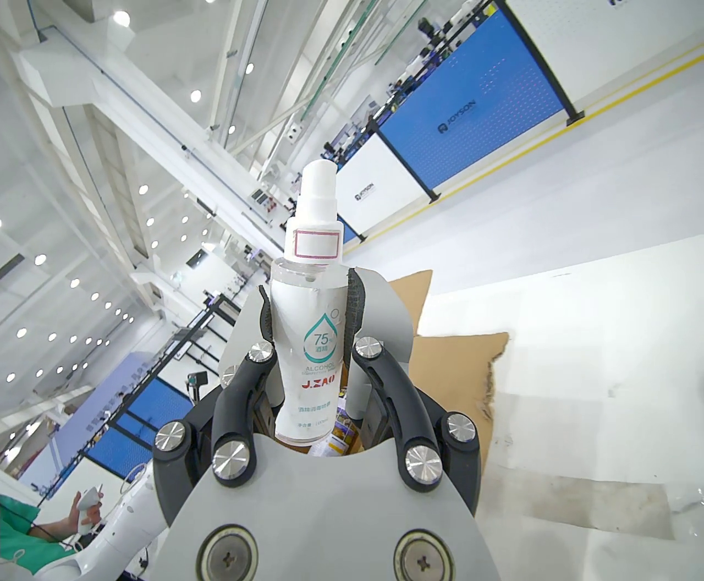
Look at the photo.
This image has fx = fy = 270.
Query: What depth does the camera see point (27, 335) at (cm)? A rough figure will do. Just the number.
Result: 394
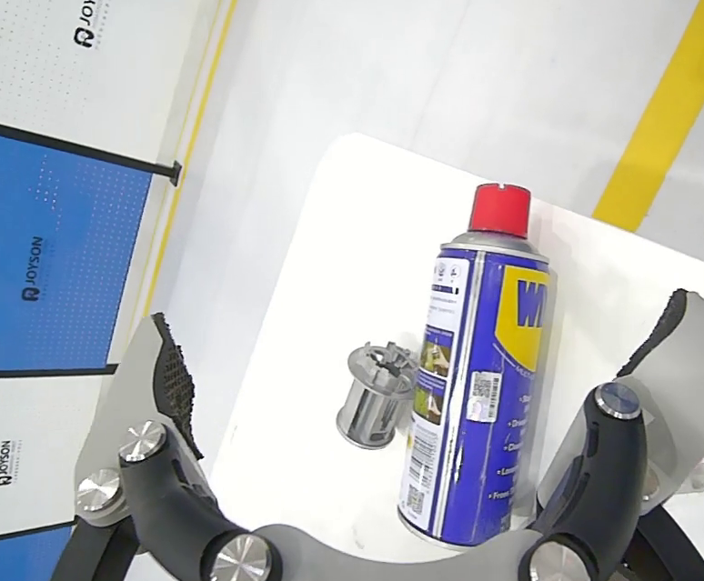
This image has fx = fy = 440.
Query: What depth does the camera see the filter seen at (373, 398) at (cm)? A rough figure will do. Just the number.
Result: 30
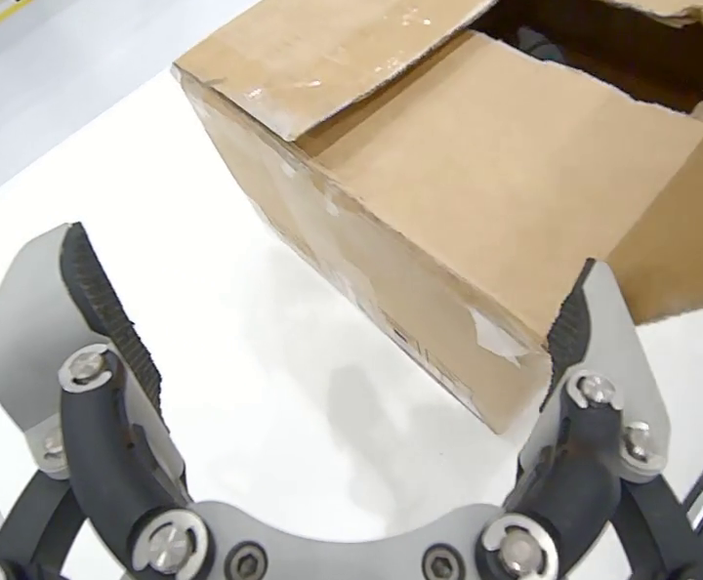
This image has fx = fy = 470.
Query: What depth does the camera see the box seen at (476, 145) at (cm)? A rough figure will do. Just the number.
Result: 19
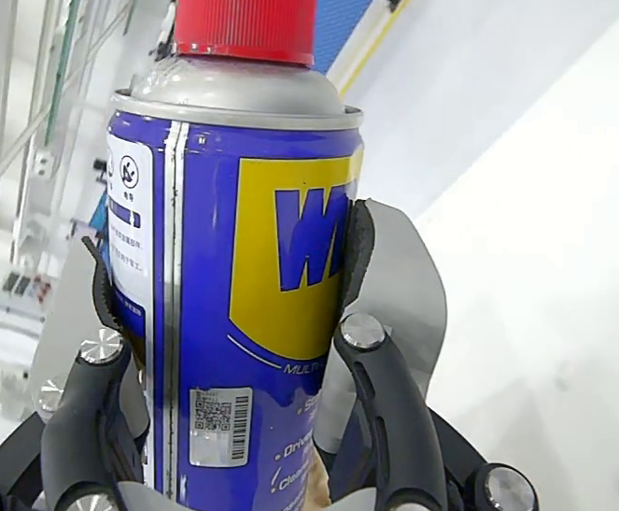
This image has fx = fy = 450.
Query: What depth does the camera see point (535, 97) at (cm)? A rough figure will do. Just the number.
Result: 138
